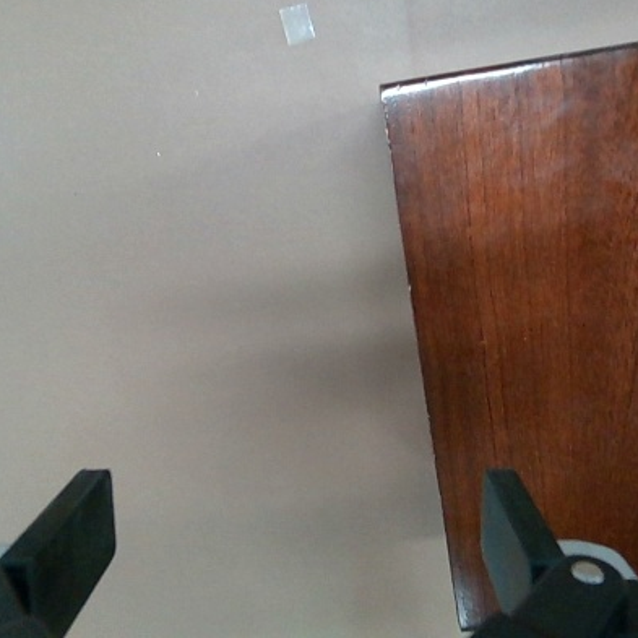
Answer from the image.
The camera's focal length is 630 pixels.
1. How should the TCP move vertically in its camera image, up or down, to point straight at the box located at column 624, row 315? Format: JSON
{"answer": "up"}
2. so is the box located at column 624, row 315 left of the tool tip or what
Format: JSON
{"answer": false}
3. What's the forward offset of the box located at column 624, row 315 from the fingertips along the tool axis, in metres? Format: JSON
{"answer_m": 0.188}
